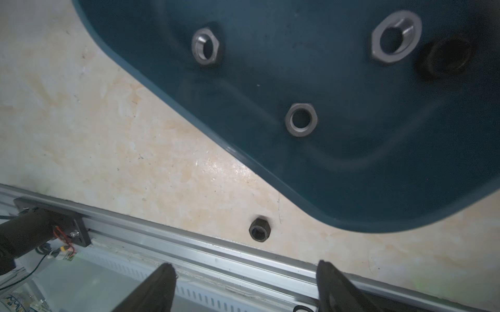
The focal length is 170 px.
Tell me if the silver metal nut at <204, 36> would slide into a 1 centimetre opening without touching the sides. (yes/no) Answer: no
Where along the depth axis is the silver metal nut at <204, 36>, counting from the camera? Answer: The depth is 14.0 centimetres.
